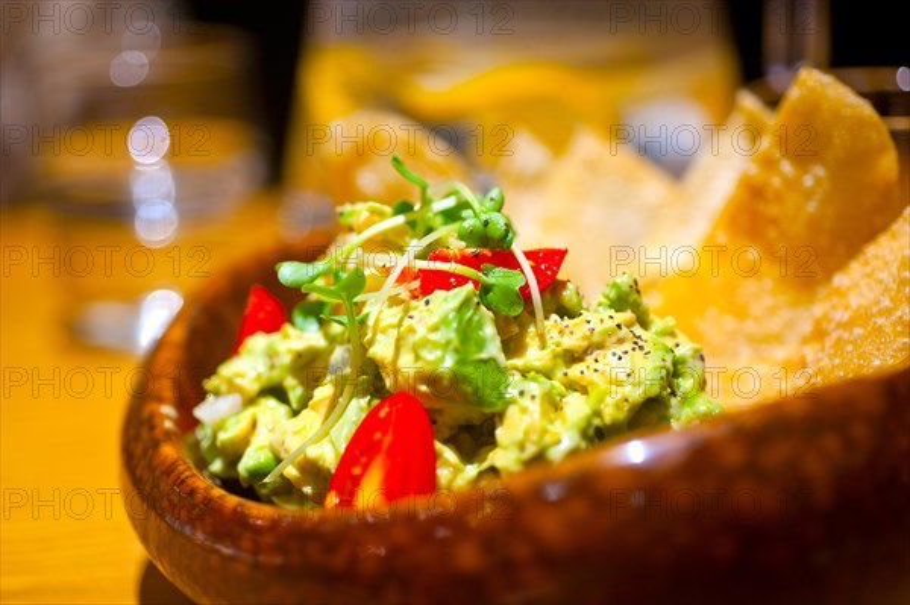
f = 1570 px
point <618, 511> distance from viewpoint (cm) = 24
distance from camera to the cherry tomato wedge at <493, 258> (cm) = 31
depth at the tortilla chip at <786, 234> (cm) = 35
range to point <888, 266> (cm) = 32
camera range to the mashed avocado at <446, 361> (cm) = 28
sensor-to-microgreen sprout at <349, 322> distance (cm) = 30
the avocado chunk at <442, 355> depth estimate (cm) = 28
